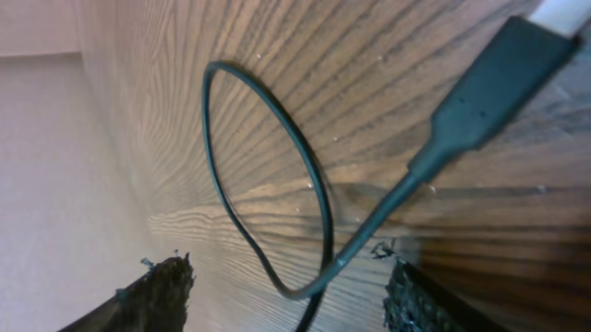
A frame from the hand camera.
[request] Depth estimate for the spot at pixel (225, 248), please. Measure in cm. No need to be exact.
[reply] 25 centimetres
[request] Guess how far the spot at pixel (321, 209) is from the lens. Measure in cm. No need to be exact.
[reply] 12 centimetres
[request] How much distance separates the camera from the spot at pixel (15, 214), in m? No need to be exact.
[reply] 0.59 metres
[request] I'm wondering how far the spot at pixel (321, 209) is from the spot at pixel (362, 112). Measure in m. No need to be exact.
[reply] 0.05 metres
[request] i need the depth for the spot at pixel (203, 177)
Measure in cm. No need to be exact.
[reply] 24 centimetres
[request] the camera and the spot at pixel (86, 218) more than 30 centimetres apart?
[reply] Yep
